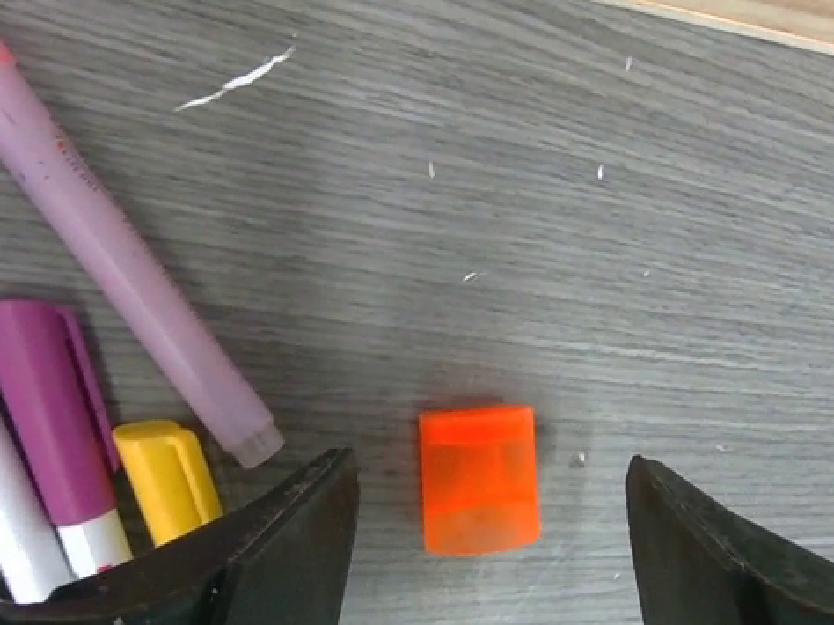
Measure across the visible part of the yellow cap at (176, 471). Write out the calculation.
Actual size ≈ 1.3 cm
Edge pixels: (134, 488), (204, 460)
Size in pixels = √((204 − 134)² + (488 − 460)²) = 75 px
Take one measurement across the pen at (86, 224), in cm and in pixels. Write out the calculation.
Actual size ≈ 1.1 cm
Edge pixels: (64, 241), (115, 203)
Size in pixels = √((115 − 64)² + (241 − 203)²) = 64 px
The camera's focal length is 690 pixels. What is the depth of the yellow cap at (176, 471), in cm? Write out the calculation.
Depth = focal length × actual size ÷ size in pixels = 690 × 1.3 ÷ 75 = 12.0 cm
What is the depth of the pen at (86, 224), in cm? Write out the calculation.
Depth = focal length × actual size ÷ size in pixels = 690 × 1.1 ÷ 64 = 11.9 cm
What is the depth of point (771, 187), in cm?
18.9
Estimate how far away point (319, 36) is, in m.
0.139
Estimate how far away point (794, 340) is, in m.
0.199
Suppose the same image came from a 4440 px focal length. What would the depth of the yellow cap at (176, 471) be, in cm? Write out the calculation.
Depth = focal length × actual size ÷ size in pixels = 4440 × 1.3 ÷ 75 = 77.0 cm
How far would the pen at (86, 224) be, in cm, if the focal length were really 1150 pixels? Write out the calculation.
Depth = focal length × actual size ÷ size in pixels = 1150 × 1.1 ÷ 64 = 19.8 cm
